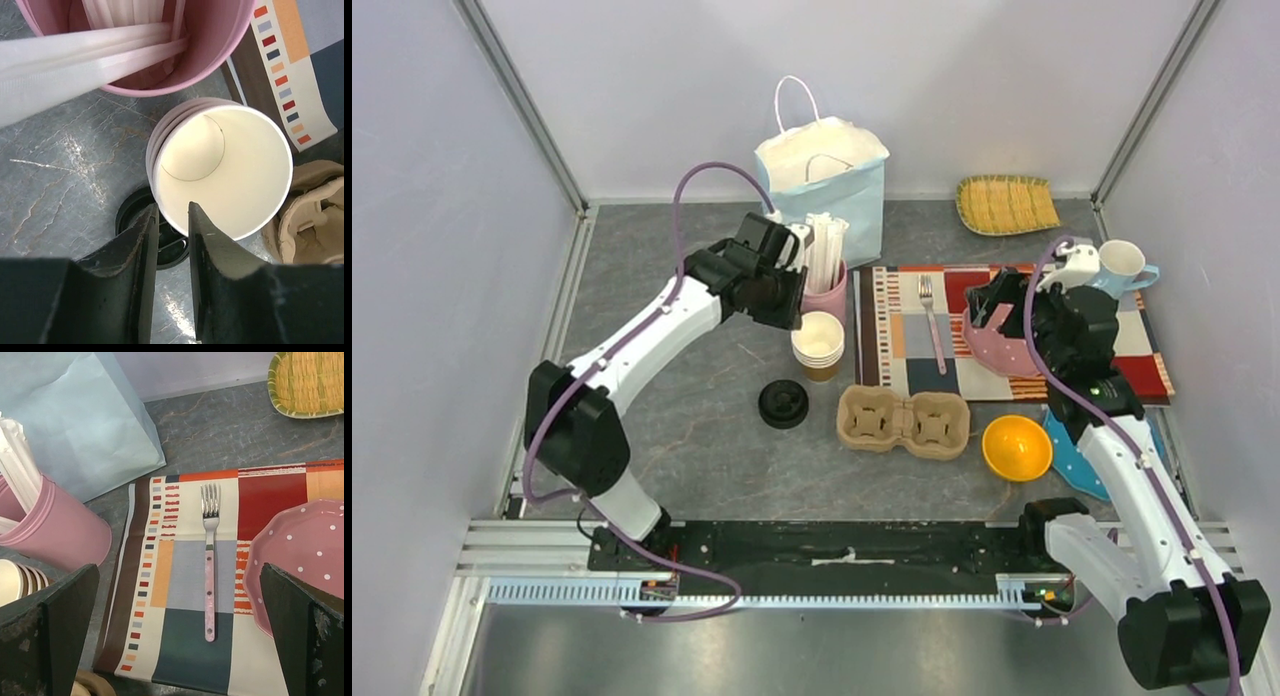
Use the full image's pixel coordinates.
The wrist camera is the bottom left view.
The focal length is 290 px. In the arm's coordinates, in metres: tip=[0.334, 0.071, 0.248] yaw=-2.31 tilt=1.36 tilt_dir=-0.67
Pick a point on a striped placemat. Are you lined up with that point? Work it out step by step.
Striped placemat: at (185, 648)
Spot straight below the gripper: (244, 633)
Offset right in the picture ~ -0.074 m
Offset up in the picture ~ -0.014 m
Picture right, in the arm's axes = (cos(yaw), sin(yaw)) = (cos(-2.31), sin(-2.31)) = (-0.674, -0.739)
Picture up, in the arm's axes = (-sin(yaw), cos(yaw)) = (0.739, -0.674)
Move = offset right * picture right + offset up * picture up = -0.074 * (-0.674, -0.739) + (-0.014) * (0.739, -0.674) = (0.040, 0.064) m
Target = tip + move = (0.334, 0.071) + (0.040, 0.064) = (0.374, 0.135) m
Distance to move = sqrt(0.040**2 + 0.064**2) = 0.075 m
Lined up (within 0.02 m)? 0.075 >= 0.02, so no
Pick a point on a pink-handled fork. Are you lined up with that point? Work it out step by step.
Pink-handled fork: at (208, 566)
Spot straight below the gripper: (244, 633)
Offset right in the picture ~ -0.036 m
Offset up in the picture ~ 0.085 m
Picture right, in the arm's axes = (cos(yaw), sin(yaw)) = (cos(-2.31), sin(-2.31)) = (-0.674, -0.739)
Picture up, in the arm's axes = (-sin(yaw), cos(yaw)) = (0.739, -0.674)
Move = offset right * picture right + offset up * picture up = -0.036 * (-0.674, -0.739) + 0.085 * (0.739, -0.674) = (0.087, -0.031) m
Target = tip + move = (0.334, 0.071) + (0.087, -0.031) = (0.421, 0.040) m
Distance to move = sqrt(0.087**2 + (-0.031)**2) = 0.092 m
Lined up (within 0.02 m)? 0.092 >= 0.02, so no
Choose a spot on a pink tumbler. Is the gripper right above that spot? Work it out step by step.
Pink tumbler: at (58, 530)
Spot straight below the gripper: (244, 633)
Offset right in the picture ~ -0.207 m
Offset up in the picture ~ 0.121 m
Picture right, in the arm's axes = (cos(yaw), sin(yaw)) = (cos(-2.31), sin(-2.31)) = (-0.674, -0.739)
Picture up, in the arm's axes = (-sin(yaw), cos(yaw)) = (0.739, -0.674)
Move = offset right * picture right + offset up * picture up = -0.207 * (-0.674, -0.739) + 0.121 * (0.739, -0.674) = (0.229, 0.071) m
Target = tip + move = (0.334, 0.071) + (0.229, 0.071) = (0.563, 0.142) m
Distance to move = sqrt(0.229**2 + 0.071**2) = 0.240 m
Lined up (within 0.02 m)? 0.240 >= 0.02, so no
